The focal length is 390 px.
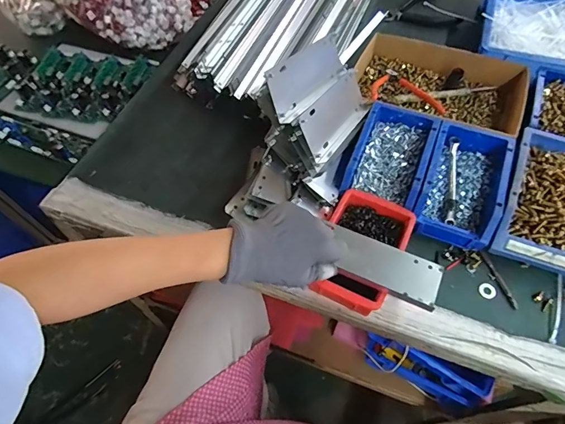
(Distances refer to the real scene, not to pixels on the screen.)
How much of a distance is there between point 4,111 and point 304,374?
97.8 centimetres

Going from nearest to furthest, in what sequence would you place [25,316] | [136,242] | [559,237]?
[25,316] < [136,242] < [559,237]

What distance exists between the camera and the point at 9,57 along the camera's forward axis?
0.859 metres

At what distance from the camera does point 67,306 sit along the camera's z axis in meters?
0.341

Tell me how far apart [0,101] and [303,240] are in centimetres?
78.0

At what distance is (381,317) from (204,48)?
511 mm

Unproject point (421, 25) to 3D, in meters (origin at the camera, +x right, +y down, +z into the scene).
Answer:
(0.290, -0.389, 0.805)

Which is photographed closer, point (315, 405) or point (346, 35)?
point (346, 35)

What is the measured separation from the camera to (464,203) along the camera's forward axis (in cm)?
53.4

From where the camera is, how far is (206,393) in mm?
556

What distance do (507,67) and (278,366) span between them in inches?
32.80

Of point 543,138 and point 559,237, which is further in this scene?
point 543,138

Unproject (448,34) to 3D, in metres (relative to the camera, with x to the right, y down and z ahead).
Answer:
(0.342, -0.365, 0.794)

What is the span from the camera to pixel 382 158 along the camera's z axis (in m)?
0.566

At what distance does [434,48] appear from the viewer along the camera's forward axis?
67.0 cm

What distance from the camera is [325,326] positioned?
0.849 m

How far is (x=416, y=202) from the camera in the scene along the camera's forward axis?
0.506m

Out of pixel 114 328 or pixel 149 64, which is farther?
pixel 114 328

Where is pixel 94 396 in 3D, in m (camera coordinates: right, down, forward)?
(-0.560, 0.550, 1.145)

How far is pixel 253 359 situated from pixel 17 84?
2.446 ft

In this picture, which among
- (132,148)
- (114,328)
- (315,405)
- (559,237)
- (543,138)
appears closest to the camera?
(559,237)

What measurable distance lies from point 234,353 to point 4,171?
571mm

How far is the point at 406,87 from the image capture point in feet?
2.217
